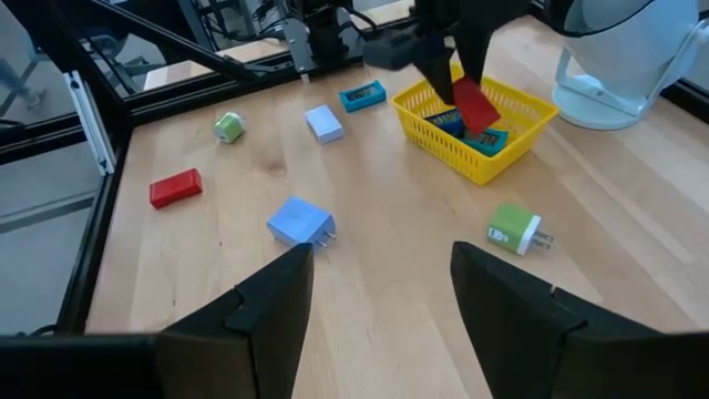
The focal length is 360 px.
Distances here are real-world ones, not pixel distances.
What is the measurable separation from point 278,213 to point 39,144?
47.5 cm

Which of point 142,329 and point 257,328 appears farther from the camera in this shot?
point 142,329

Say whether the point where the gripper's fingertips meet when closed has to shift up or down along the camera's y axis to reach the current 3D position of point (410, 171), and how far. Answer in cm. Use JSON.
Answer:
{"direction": "up", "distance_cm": 5.1}

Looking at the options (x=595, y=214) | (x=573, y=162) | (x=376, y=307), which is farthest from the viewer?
(x=573, y=162)

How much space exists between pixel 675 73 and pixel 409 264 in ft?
1.14

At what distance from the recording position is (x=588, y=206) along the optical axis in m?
0.36

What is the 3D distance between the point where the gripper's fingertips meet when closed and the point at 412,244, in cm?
26.2

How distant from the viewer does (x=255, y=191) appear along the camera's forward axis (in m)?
0.45

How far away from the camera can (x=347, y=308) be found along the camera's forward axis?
0.33 metres

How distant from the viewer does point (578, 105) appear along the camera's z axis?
0.45 meters

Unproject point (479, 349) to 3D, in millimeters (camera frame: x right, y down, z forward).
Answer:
(31, 38, 89)

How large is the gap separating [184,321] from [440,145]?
1.231 ft

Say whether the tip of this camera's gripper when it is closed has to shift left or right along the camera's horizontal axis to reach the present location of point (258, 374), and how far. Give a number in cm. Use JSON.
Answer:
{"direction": "left", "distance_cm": 2.7}

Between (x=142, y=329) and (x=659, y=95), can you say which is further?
(x=659, y=95)

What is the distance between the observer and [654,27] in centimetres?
32.0

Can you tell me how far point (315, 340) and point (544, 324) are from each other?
0.28m

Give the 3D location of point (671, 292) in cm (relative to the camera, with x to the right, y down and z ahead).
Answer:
(26.4, 7.8, 29.6)

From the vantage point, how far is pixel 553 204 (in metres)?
0.37

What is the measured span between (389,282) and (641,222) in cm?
24.9

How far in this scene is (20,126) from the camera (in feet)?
1.94

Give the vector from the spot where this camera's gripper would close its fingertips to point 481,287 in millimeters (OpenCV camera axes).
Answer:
(20, 3, -23)

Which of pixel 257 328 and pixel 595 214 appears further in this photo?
pixel 595 214

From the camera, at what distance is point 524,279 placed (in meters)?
0.08

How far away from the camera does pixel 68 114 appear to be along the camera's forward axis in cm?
59.6

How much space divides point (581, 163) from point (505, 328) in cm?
39.7

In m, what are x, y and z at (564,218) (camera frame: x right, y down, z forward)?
(0.210, 0.020, 0.356)

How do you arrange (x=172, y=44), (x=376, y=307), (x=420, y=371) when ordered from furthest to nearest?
(x=172, y=44), (x=376, y=307), (x=420, y=371)
